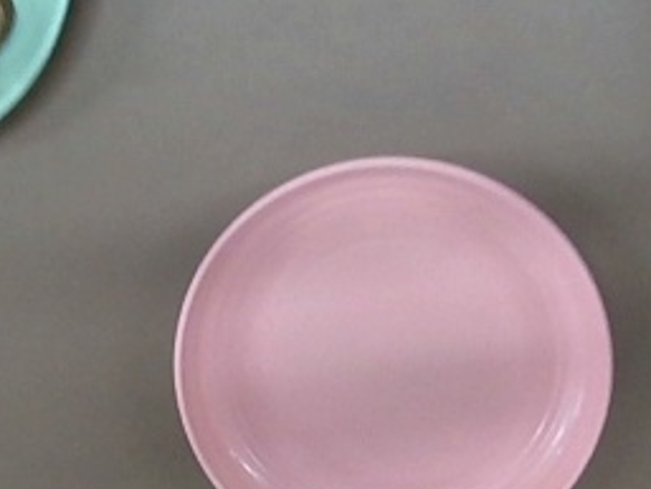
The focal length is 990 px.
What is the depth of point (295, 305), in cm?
45.1
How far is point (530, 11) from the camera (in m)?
0.43
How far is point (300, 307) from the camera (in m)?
0.45
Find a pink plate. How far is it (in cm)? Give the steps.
Pixel: (393, 343)
Endpoints: (176, 364), (609, 364)
Size in pixels = 609 − 176 = 433 px
Physical size ≈ 19.4 cm
Distance = focal length × physical size / size in pixels = 990 × 19.4 / 433 = 44.4 cm
